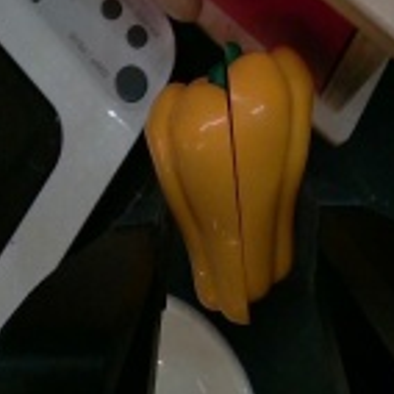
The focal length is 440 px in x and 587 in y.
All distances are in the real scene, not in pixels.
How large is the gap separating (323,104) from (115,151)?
0.260 ft

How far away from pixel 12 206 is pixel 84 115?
0.035 m

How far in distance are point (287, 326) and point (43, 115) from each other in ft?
0.353

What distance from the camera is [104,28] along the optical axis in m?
0.155

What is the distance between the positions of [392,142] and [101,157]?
0.112 metres

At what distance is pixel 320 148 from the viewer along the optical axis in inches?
6.77

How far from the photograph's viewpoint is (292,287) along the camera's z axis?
0.169 metres

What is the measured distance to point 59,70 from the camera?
0.154m

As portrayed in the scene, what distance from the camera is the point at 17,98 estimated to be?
0.157 meters

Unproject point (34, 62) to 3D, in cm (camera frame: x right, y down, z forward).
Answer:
(-5.8, -3.6, 15.6)

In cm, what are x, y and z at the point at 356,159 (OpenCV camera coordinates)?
(6.3, -1.1, 17.0)

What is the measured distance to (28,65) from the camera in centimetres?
15.6

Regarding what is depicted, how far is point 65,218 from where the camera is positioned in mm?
154

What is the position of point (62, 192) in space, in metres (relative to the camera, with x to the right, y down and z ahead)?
(-0.047, -0.001, 0.154)

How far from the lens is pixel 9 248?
0.156 metres

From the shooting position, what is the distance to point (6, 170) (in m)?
0.157
